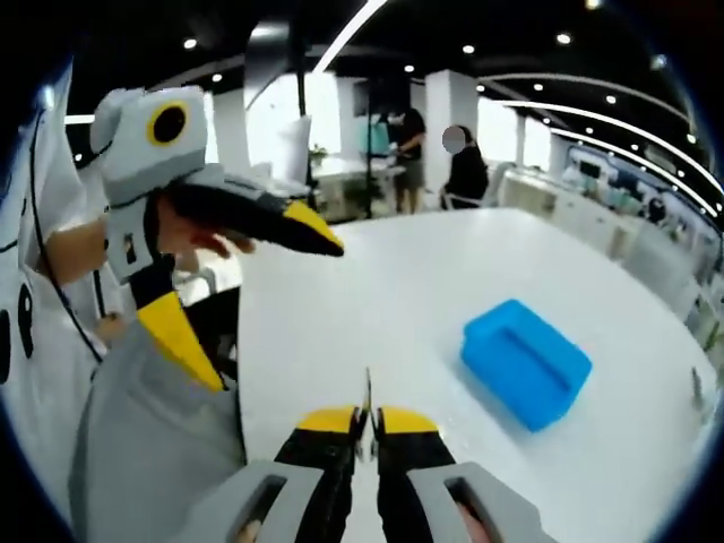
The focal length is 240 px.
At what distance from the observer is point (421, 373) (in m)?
0.290

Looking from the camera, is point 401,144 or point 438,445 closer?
point 438,445

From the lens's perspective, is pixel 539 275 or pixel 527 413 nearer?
pixel 527 413

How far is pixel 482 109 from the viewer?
342.0cm

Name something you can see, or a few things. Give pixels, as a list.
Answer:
- tweezers (368, 390)

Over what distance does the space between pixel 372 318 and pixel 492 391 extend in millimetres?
214

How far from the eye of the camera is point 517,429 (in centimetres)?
20.4

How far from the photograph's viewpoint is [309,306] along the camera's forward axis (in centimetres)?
41.1

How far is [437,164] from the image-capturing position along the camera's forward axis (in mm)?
3474

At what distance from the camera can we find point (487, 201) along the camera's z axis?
1.642m

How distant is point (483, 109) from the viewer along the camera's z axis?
3.428 meters

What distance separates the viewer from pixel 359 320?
0.378 metres

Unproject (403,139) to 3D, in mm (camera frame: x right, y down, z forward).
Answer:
(382, -1484, 2053)

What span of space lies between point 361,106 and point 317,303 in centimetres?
174.6

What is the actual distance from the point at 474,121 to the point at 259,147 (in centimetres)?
360.0

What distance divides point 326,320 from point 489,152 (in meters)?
5.383

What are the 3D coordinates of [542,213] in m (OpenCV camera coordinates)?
(2.777, -1.170, 2.873)

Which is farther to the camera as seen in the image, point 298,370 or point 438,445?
point 298,370
